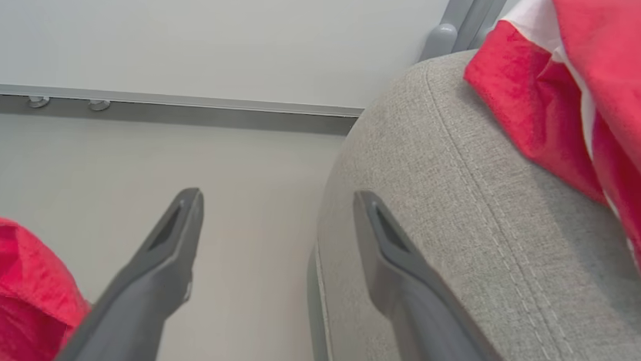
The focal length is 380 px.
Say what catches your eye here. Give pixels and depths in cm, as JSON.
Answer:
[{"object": "seat", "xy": [464, 240], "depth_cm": 20.7}]

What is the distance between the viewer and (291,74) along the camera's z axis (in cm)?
58.8

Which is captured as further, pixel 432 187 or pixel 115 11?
pixel 115 11

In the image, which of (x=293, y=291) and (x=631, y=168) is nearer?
(x=631, y=168)

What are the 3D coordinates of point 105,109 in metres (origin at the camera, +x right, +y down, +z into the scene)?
(-0.402, -0.132, 0.654)

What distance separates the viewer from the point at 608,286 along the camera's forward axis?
0.556 feet

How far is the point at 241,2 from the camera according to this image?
0.494 m

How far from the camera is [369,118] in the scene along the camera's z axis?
0.320 metres

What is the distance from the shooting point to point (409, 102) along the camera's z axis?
283mm

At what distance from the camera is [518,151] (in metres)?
0.219

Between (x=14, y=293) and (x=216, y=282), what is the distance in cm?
28.6

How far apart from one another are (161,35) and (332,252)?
40.3 centimetres

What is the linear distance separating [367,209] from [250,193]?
1.649ft

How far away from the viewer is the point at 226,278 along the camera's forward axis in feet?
1.611

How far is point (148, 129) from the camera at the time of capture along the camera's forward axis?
641 mm

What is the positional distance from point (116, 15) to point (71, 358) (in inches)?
21.79

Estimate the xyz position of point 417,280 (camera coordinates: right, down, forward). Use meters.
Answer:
(0.020, 0.020, 0.081)

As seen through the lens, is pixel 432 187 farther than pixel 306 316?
No
